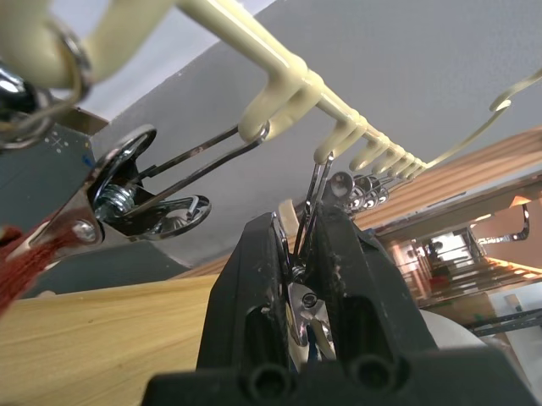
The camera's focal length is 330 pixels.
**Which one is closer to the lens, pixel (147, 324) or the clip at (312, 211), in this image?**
the clip at (312, 211)

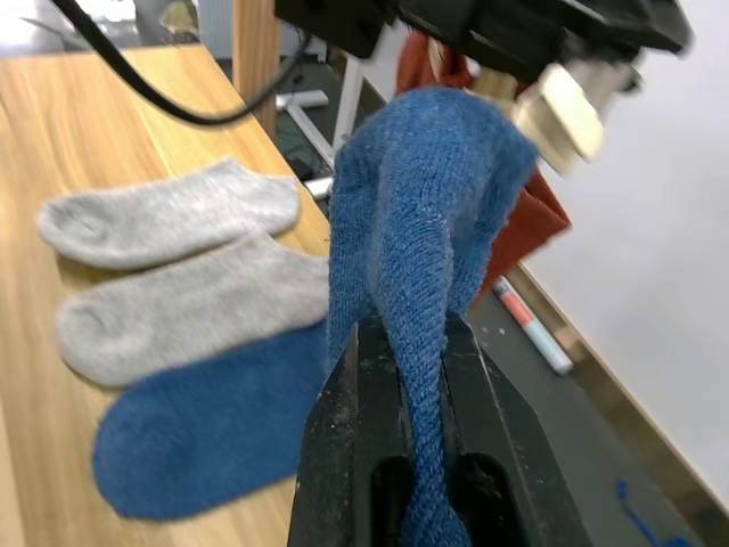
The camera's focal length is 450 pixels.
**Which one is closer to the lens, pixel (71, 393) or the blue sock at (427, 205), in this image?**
the blue sock at (427, 205)

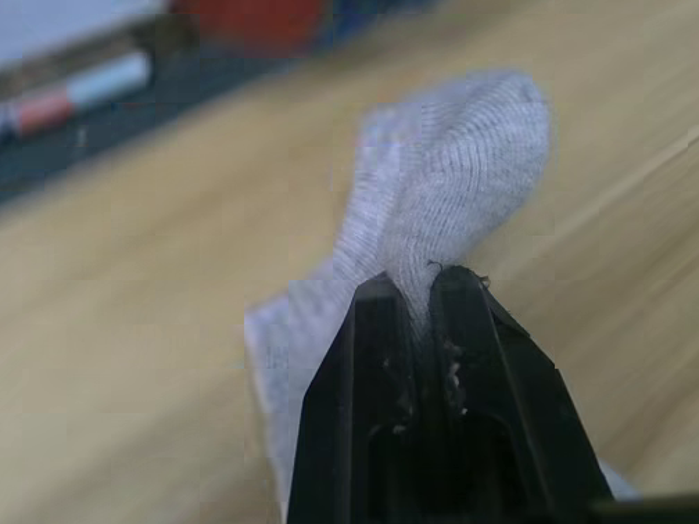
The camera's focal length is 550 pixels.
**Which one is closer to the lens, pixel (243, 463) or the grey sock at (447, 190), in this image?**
the grey sock at (447, 190)

